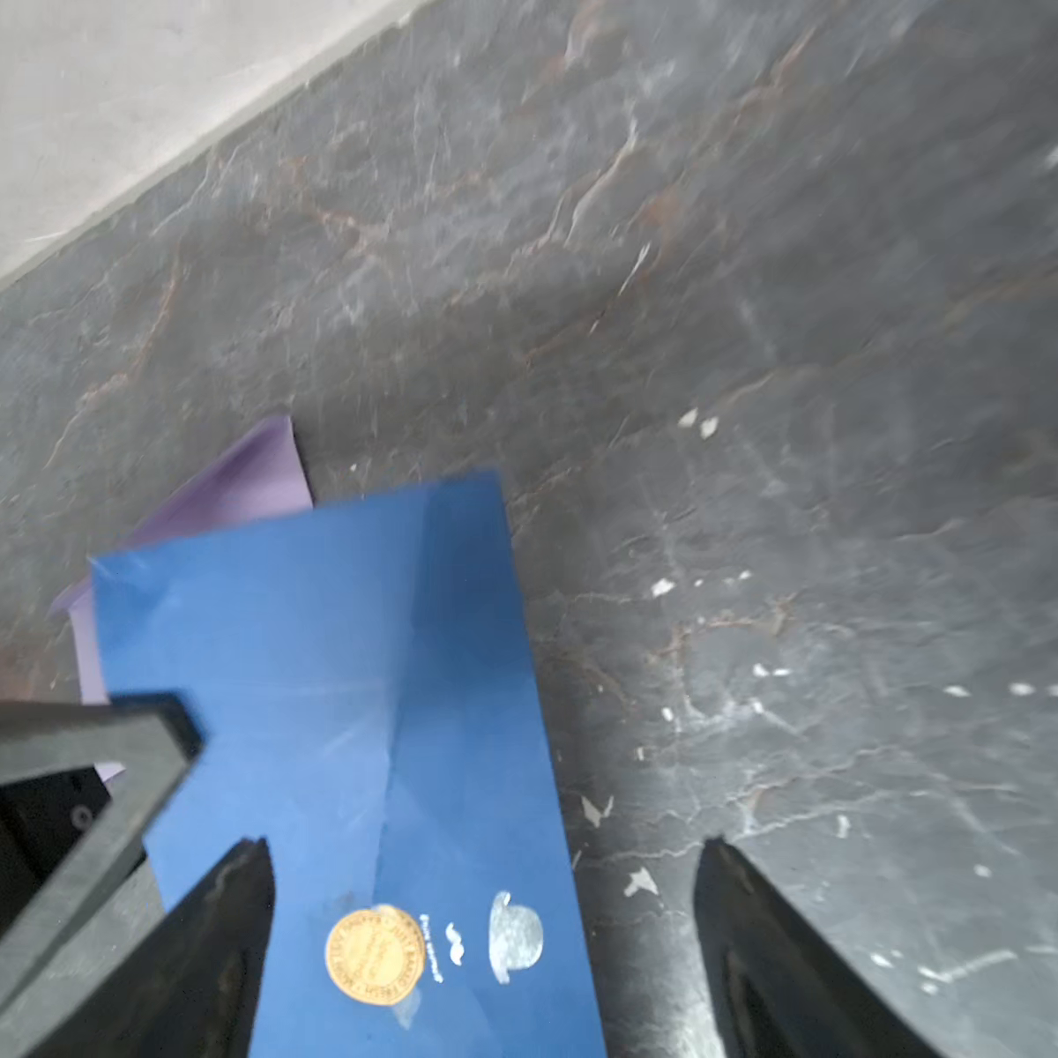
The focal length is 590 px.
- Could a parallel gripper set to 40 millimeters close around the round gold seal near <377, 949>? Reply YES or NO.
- YES
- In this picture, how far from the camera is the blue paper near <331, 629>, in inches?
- Roughly 5.6 inches
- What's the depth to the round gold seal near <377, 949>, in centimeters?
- Roughly 15.1 centimeters
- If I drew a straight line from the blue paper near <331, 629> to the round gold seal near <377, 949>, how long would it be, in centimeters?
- Roughly 7.8 centimeters
